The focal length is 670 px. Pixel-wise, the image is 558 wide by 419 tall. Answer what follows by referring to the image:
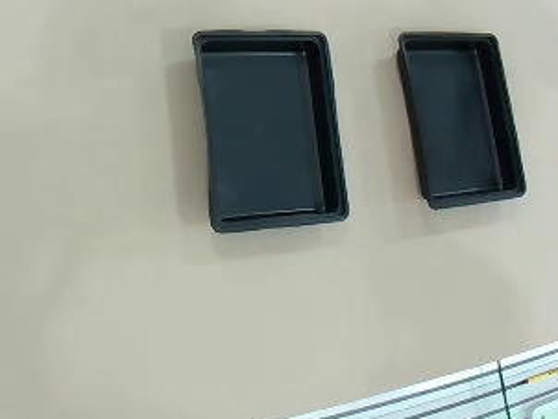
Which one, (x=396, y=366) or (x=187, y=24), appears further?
(x=396, y=366)

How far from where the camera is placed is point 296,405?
64.5 cm

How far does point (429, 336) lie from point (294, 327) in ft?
0.528

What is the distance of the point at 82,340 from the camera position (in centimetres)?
57.5

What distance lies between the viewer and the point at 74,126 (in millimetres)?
587

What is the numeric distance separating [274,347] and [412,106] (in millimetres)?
288

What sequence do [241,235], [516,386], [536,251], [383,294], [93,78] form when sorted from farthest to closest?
[516,386] > [536,251] > [383,294] > [241,235] > [93,78]

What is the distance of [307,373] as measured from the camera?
0.651 m

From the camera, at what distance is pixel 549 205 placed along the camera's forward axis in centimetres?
78.2

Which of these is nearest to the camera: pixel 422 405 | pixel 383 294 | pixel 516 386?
pixel 383 294

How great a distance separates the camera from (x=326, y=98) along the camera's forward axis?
65.5cm

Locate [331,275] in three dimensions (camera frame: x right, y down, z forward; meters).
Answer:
(0.054, 0.066, 0.668)

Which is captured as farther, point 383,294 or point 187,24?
point 383,294

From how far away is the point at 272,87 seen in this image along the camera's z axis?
65.9cm

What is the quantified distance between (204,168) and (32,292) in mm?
198

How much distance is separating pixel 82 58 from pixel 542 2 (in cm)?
59.0

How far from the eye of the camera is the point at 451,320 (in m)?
0.717

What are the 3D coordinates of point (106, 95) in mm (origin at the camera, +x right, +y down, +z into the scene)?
(-159, -108, 600)

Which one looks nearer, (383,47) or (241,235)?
(241,235)

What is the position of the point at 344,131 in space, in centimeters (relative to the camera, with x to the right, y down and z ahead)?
(6.9, -8.0, 68.6)

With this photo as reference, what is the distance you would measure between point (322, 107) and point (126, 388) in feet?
1.087

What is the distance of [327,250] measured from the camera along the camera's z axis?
0.668m

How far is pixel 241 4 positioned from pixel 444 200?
0.290 meters
